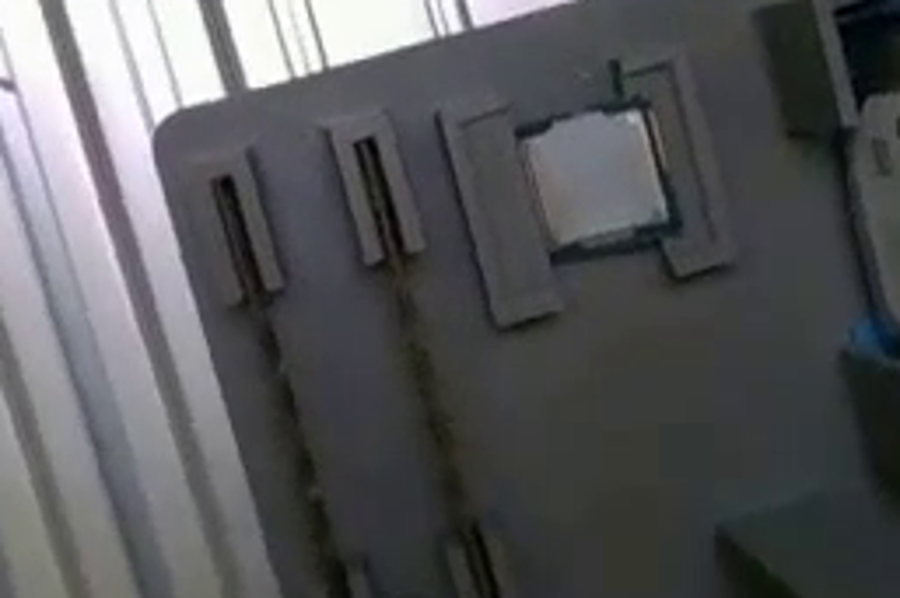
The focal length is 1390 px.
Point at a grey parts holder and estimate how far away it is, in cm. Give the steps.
Location: (527, 271)
Opposite edges: (253, 478), (863, 317)
Apparent span = sqrt((863 - 253)^2 + (478 - 317)^2) = 631 px
Physical span: about 16.7 cm
Distance = focal length * physical span / apparent span = 1390 * 16.7 / 631 = 36.8 cm
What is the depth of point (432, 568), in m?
0.367
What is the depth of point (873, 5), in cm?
32.3
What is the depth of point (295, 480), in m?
0.367
